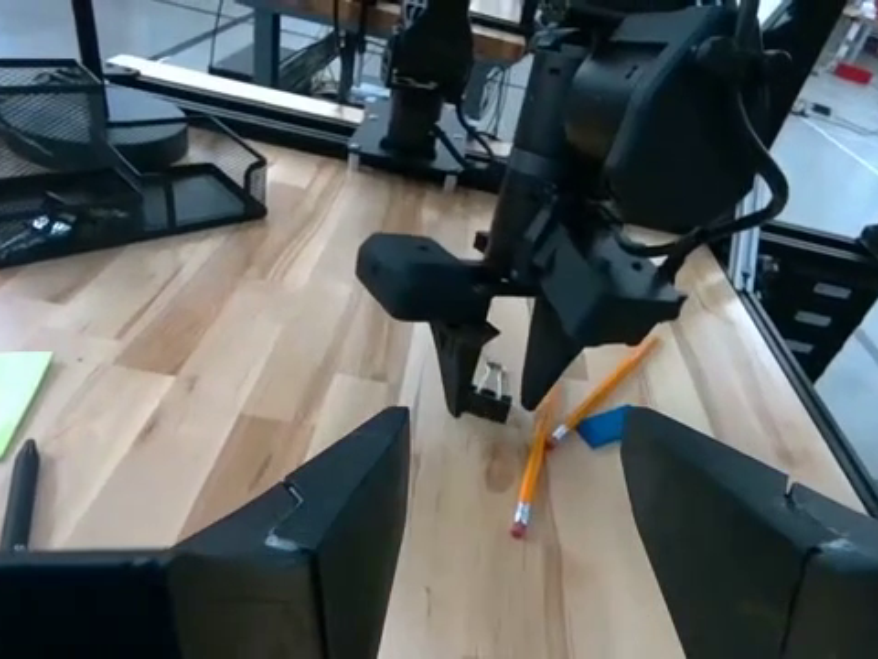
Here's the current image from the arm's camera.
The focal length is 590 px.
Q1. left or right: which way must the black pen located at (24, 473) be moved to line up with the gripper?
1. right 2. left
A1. 1. right

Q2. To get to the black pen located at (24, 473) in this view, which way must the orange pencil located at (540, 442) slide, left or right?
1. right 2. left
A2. 2. left

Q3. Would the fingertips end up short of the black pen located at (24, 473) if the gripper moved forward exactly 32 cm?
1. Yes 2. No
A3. 2. No

